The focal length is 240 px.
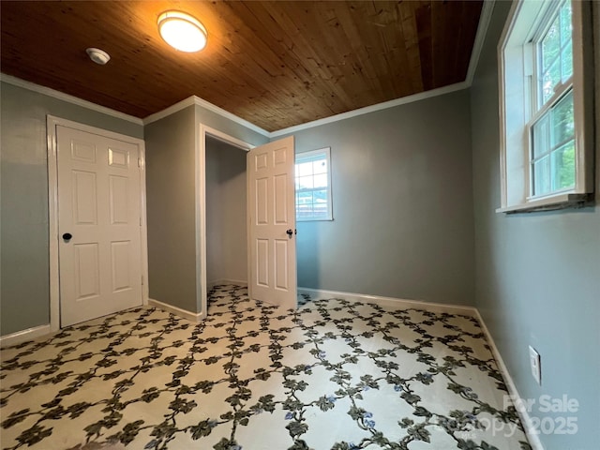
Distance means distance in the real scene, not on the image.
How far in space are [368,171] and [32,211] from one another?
3575 mm

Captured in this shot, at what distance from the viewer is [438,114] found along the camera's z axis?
261 centimetres

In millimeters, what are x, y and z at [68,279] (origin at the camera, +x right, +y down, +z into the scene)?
(-2452, 582, 2506)

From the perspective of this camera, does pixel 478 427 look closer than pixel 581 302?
No

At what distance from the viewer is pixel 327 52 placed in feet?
6.45

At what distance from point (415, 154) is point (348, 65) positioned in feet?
4.07

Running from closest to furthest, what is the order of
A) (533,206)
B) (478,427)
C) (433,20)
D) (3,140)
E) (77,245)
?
(533,206)
(478,427)
(433,20)
(3,140)
(77,245)

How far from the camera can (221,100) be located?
268 cm

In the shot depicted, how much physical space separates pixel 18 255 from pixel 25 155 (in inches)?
37.5

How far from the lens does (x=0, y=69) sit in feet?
6.72

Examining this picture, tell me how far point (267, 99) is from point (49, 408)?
301 cm

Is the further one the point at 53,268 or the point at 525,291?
the point at 53,268

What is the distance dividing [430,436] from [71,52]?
3477 millimetres

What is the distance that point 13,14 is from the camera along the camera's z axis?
1536 mm

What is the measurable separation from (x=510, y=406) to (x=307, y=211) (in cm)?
270

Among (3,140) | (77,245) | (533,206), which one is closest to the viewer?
(533,206)

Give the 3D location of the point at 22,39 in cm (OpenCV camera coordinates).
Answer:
(-205, -137, 175)

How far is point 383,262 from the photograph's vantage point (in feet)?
9.48

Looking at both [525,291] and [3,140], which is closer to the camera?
[525,291]

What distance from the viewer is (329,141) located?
3.25 meters

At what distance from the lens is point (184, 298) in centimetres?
269

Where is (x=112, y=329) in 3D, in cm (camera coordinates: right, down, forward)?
(-188, 105, 237)

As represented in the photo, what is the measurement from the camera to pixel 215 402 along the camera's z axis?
133 cm
